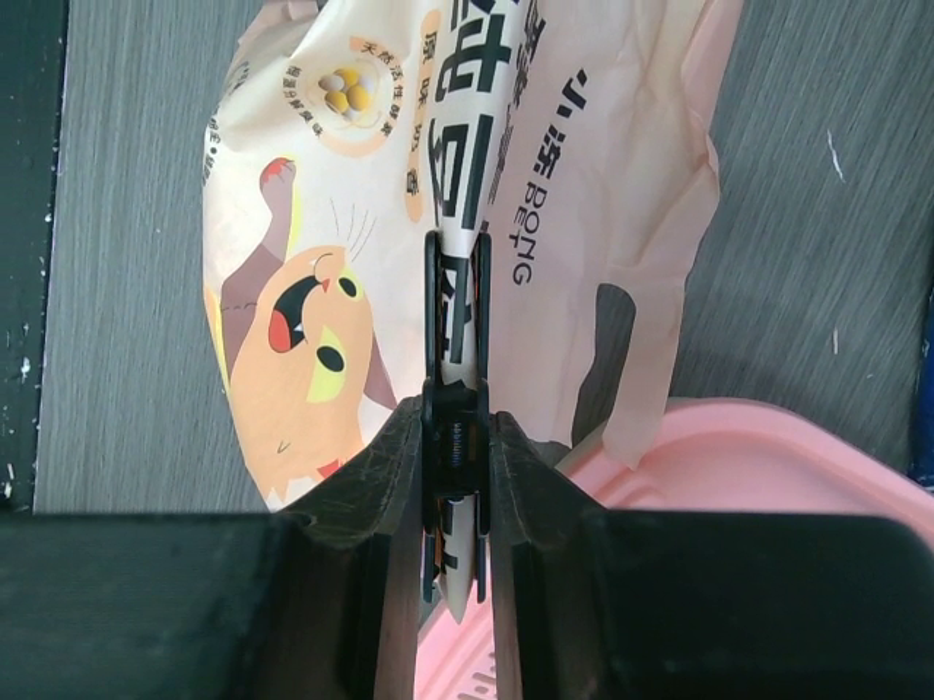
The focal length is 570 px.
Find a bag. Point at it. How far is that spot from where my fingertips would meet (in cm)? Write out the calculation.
Where the fingertips would meet: at (458, 418), depth ≈ 14.9 cm
Bag: at (540, 123), depth ≈ 17.5 cm
Ahead = object depth - fingertip depth = 17.5 - 14.9 = 2.6 cm
Right of the fingertips ≈ 2.5 cm
Down from the fingertips ≈ -8.7 cm
Distance = √(ahead² + right² + down²) = √(2.6² + 2.5² + (-8.7)²) = 9.4 cm
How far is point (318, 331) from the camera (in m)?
0.19
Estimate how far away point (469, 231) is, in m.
0.14
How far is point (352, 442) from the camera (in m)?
0.18
